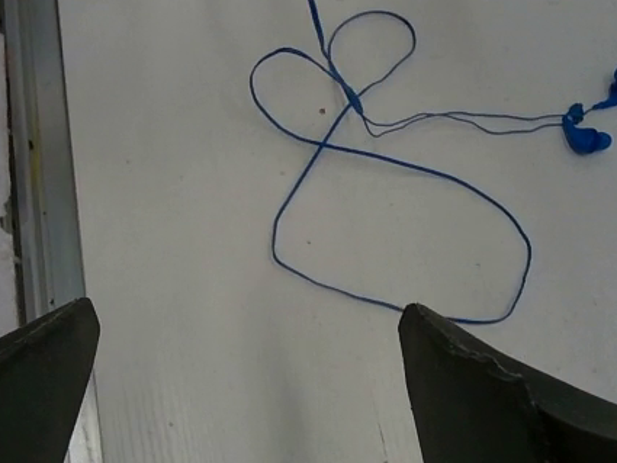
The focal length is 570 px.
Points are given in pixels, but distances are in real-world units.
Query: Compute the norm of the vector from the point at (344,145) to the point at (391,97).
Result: About 4.8 cm
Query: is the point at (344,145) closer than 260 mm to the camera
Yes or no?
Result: No
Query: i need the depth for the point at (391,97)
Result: About 39.0 cm
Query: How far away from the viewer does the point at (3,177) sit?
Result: About 36.3 cm
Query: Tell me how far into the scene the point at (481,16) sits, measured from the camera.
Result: About 41.4 cm
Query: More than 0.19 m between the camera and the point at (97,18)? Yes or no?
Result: Yes
